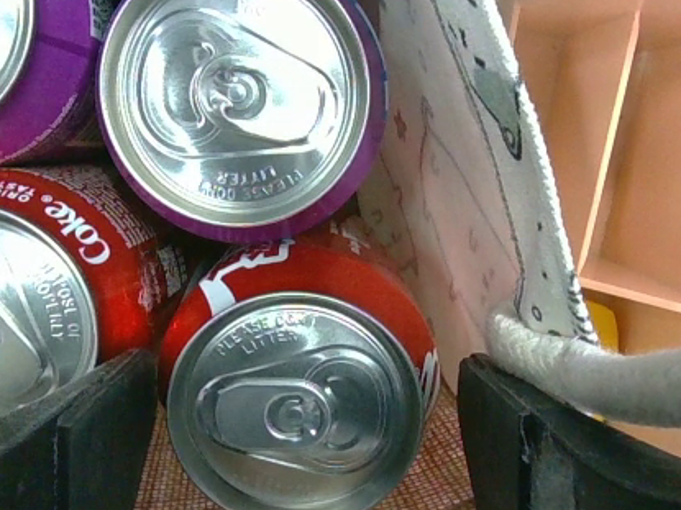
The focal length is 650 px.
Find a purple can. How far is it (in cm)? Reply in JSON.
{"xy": [243, 81], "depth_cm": 12.9}
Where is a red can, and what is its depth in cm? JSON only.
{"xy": [13, 281], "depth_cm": 13.2}
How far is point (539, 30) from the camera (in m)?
0.22
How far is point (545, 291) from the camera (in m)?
0.11
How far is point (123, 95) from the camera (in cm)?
12.8
